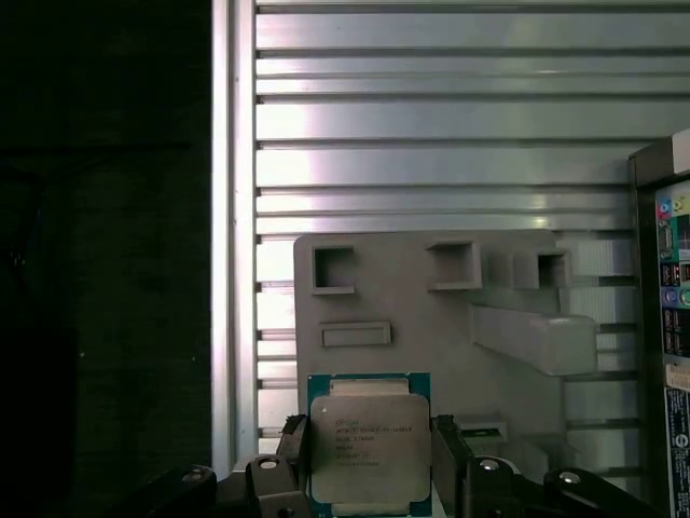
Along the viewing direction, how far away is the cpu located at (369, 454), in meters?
Approximately 0.151 m.
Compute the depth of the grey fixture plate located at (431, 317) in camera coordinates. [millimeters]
It's about 349 mm away.
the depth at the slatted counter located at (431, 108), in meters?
It's roughly 0.364 m from the lens.
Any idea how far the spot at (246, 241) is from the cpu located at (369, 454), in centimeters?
Looks like 24.1 cm.
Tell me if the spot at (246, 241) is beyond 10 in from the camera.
yes
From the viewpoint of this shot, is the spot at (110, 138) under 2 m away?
yes
